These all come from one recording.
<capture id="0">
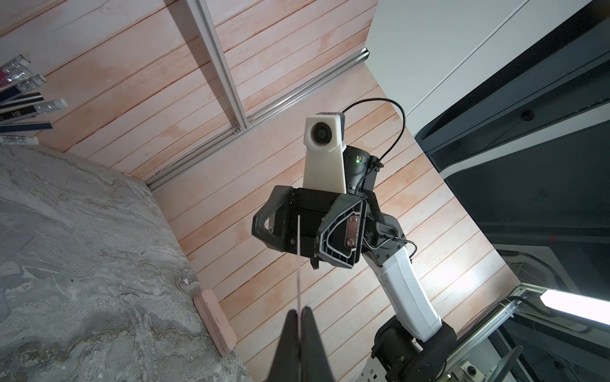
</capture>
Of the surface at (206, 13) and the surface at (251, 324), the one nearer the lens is the surface at (206, 13).
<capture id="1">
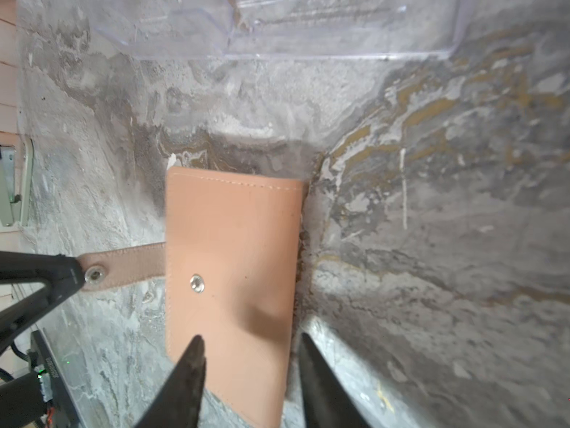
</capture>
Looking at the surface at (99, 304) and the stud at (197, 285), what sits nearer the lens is the stud at (197, 285).
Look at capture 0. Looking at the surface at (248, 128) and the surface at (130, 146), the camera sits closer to the surface at (130, 146).
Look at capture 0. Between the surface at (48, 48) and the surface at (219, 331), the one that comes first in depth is the surface at (48, 48).
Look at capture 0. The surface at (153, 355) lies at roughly 371 mm from the camera.
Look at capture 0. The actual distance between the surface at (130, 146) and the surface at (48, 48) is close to 270 mm.
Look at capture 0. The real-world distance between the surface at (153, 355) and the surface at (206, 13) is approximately 563 mm.
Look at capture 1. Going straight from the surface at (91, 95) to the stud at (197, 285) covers 224 mm.
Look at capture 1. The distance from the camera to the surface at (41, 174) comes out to 312 mm.
